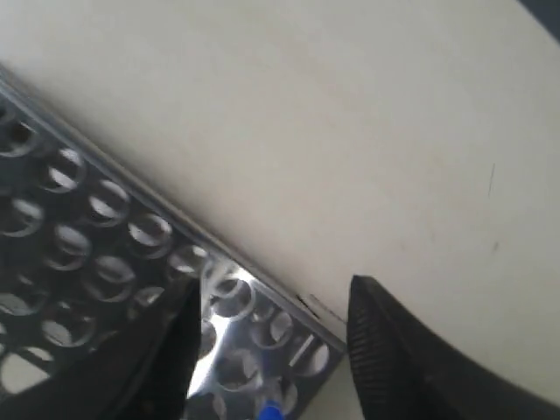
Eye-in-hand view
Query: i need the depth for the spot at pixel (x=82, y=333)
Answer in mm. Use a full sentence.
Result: Seen from the camera, the spot at pixel (x=82, y=333) lies at a depth of 199 millimetres.
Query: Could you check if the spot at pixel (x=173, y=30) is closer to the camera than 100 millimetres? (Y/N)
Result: N.
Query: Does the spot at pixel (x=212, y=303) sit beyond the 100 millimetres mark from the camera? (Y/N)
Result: Y.
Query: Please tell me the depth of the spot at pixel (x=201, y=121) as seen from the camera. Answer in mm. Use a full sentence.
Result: From where the picture was taken, the spot at pixel (x=201, y=121) is about 298 millimetres away.
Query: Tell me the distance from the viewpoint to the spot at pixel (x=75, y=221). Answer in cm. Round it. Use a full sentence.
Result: Looking through the camera, the spot at pixel (x=75, y=221) is about 20 centimetres away.
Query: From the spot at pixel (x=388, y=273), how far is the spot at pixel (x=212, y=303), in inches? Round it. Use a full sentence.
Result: The straight-line distance between the spot at pixel (x=388, y=273) and the spot at pixel (x=212, y=303) is 7 inches.
